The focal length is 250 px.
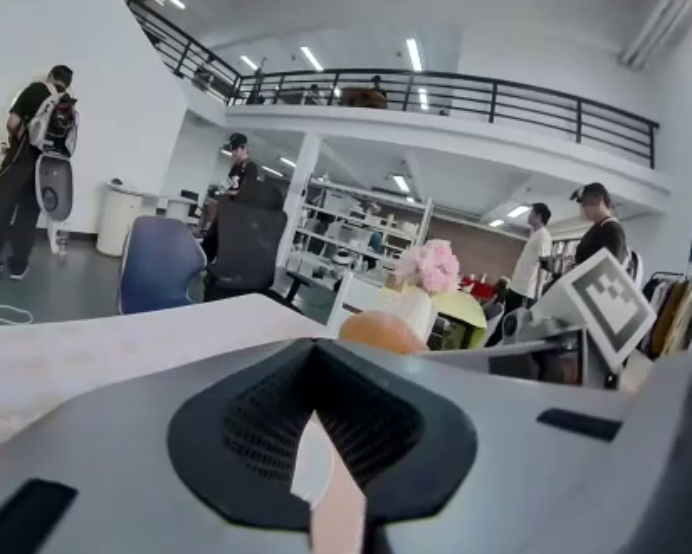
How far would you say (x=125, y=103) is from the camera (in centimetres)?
163.0

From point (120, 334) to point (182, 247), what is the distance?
0.81 metres

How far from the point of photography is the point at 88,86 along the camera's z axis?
1.20 meters

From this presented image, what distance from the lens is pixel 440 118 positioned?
2.91 meters

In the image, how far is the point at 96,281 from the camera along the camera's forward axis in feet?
5.05

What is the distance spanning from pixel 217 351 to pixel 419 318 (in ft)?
1.29

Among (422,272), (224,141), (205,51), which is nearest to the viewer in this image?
(422,272)

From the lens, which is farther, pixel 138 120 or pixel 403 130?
pixel 403 130

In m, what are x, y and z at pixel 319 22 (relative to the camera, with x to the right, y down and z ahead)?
(-0.345, -4.999, 3.452)

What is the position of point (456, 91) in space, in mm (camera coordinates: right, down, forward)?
(1789, -2698, 3107)

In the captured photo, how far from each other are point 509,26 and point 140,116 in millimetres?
5671

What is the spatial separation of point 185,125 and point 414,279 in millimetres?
6081

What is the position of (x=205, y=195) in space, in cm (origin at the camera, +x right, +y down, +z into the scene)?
(-346.3, -192.3, 543.1)

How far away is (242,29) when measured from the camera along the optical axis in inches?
153.82

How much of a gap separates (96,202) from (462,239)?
8180 mm

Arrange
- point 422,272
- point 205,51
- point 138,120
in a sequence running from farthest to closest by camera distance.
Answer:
1. point 205,51
2. point 138,120
3. point 422,272

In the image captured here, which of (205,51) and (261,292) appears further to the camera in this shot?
(205,51)

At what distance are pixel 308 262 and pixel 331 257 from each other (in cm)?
43.0

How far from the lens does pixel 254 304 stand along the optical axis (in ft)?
2.24

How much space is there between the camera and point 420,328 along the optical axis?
1.740ft

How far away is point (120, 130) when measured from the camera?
5.658ft

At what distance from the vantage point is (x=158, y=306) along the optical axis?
97.2 centimetres

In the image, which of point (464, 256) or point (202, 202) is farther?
point (464, 256)
